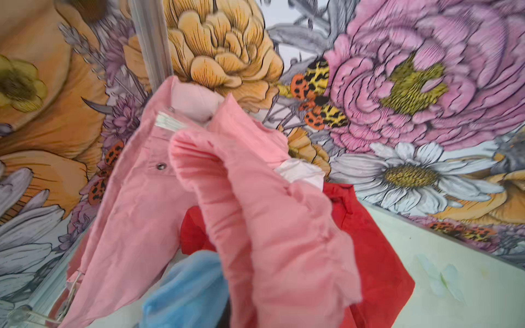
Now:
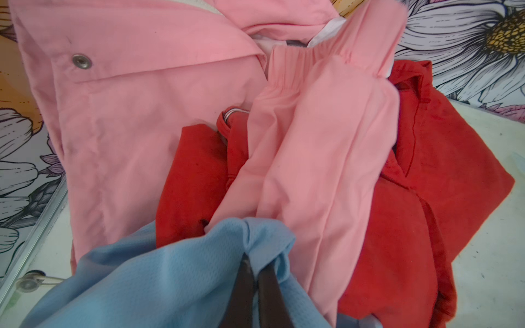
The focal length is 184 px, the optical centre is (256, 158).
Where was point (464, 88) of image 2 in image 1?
[383, 201]
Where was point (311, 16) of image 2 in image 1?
[271, 158]
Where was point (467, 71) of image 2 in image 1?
[381, 191]
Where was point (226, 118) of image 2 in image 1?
hidden
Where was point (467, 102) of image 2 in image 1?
[388, 209]
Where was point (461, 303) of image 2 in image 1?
out of view
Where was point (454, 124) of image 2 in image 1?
[373, 229]
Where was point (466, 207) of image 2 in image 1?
[379, 300]
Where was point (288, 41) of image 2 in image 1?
hidden
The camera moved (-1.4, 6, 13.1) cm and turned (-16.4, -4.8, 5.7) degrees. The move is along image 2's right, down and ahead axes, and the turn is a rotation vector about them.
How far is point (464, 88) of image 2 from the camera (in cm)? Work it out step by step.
Same point in image 1: (383, 201)
Lens distortion: small, but non-square pixels can throw off triangulation
Depth by eye ≈ 37.7 cm
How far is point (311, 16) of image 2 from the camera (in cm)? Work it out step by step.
Same point in image 1: (271, 158)
Lens distortion: small, but non-square pixels can throw off triangulation
Depth by eye ≈ 24.3 cm
